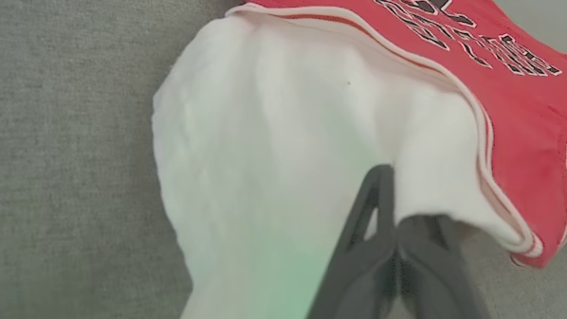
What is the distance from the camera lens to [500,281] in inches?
9.54

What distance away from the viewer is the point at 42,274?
169 mm

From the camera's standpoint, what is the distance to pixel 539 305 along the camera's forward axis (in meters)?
0.25

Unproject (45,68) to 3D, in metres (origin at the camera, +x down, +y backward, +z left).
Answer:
(-0.036, -0.200, 0.089)

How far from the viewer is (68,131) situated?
191 mm

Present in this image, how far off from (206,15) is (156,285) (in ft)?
0.43

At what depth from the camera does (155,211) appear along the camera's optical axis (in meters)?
0.19

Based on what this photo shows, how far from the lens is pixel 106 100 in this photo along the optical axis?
20.2cm

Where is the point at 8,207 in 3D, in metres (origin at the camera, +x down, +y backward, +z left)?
(0.014, -0.173, 0.085)

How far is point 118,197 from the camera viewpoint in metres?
0.19

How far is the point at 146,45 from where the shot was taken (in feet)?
0.73

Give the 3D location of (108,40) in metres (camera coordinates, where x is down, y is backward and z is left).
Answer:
(-0.051, -0.216, 0.073)

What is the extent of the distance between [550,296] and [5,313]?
25.3cm

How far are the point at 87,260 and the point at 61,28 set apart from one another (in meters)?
0.10

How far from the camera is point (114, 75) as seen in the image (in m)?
0.21
